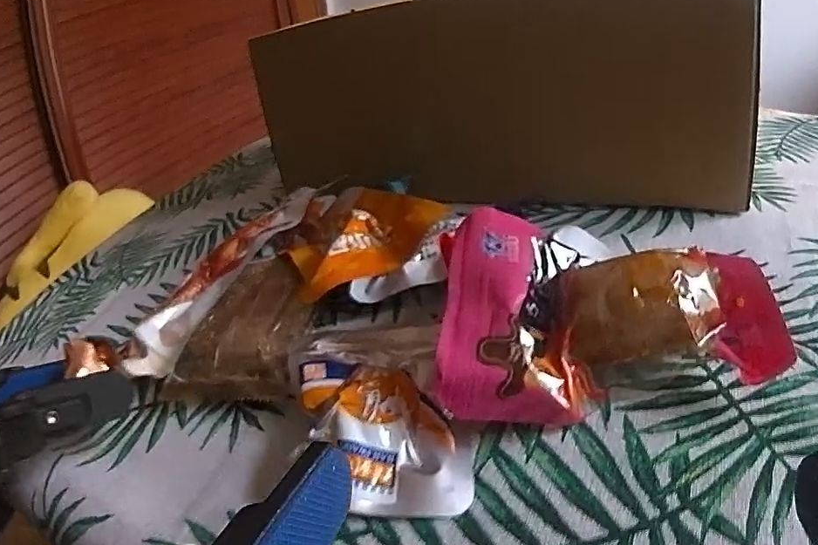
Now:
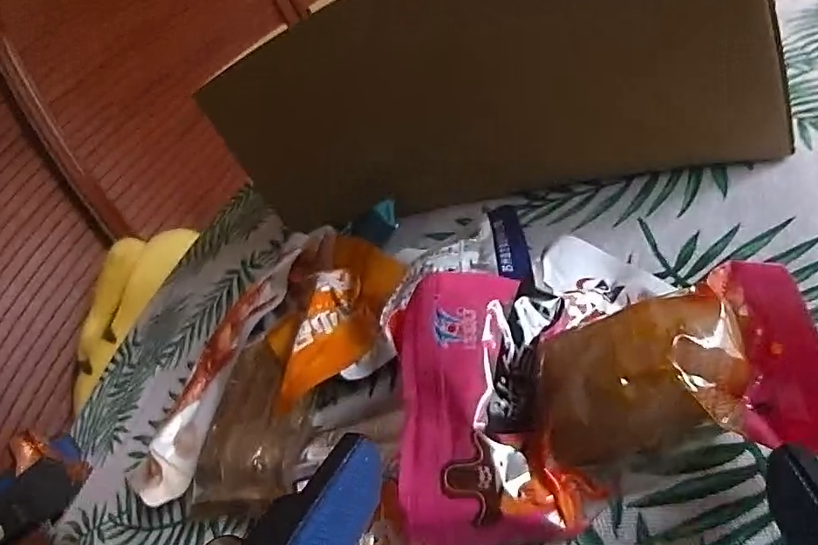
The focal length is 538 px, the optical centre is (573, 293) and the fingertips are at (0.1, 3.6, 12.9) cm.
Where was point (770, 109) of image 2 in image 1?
[737, 176]
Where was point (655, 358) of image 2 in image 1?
[661, 282]
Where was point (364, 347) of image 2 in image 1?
[398, 264]
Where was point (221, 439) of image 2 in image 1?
[219, 327]
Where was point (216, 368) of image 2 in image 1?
[216, 275]
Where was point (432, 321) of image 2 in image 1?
[482, 238]
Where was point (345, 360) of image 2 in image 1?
[379, 270]
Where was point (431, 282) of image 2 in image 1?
[480, 214]
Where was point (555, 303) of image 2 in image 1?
[573, 253]
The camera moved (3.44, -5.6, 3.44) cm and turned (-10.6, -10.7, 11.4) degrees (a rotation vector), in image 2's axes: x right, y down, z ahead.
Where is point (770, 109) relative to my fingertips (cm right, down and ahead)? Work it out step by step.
Match in image 1: (737, 176)
Lens distortion: noticeable, but triangulation still works here
Corrected for the turn = (737, 176) rotated by (10.6, 10.7, -11.4) degrees = (828, 6)
Disparity in y = 6 − 109 = -103 px
Pixels from centre = 6 − 293 = -287 px
Depth = (focal length × move down − pixels from centre × move ahead) / disparity = (538 × (-5.6) − (-287) × 3.44) / (-103) = (-3012.8 − (-987.28)) / (-103) = -2025.52 / (-103) = 19.7 cm
Right of the camera ≈ 7.9 cm
Down from the camera ≈ -7.3 cm
Offset = (right, down, depth) − fingertips = (7.9, -7.3, 19.7) − (0.1, 3.6, 12.9) = (7.8, -10.9, 6.8) cm
If I closed now, would that point be between the fingertips? no
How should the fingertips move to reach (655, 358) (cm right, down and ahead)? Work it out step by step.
Match in image 1: (661, 282)
Lens distortion: small
Corrected for the turn = (661, 282) rotated by (10.6, 10.7, -11.4) degrees = (757, 149)
Disparity in y = 149 − 358 = -209 px
Pixels from centre = 149 − 293 = -144 px
Depth = (focal length × move down − pixels from centre × move ahead) / disparity = (538 × (-5.6) − (-144) × 3.44) / (-209) = (-3012.8 − (-495.36)) / (-209) = -2517.44 / (-209) = 12.0 cm
Right of the camera = (x − centre x) × depth / focal length = (655 − 573) × 12.0 / 538 = 1.8 cm
Down from the camera = (y − centre y) × depth / focal length = (358 − 293) × 12.0 / 538 = 1.4 cm
Offset = (right, down, depth) − fingertips = (1.8, 1.4, 12.0) − (0.1, 3.6, 12.9) = (1.7, -2.2, -0.9) cm
If I closed now, would that point be between the fingertips? no
